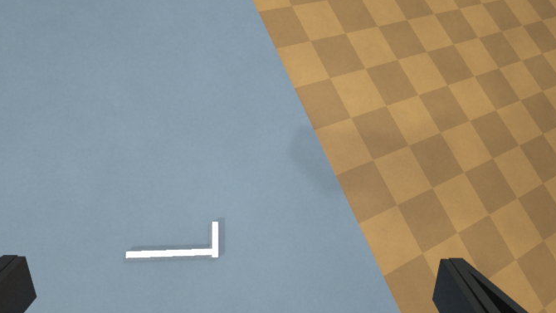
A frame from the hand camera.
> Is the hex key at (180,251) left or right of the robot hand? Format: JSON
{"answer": "left"}
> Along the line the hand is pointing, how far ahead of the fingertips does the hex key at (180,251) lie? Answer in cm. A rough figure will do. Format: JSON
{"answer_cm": 9}
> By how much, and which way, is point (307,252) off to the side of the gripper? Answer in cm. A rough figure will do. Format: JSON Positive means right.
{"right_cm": 3}
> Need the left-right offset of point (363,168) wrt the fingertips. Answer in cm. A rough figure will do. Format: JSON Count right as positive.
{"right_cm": 7}
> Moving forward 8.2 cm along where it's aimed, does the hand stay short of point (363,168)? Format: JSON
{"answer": true}
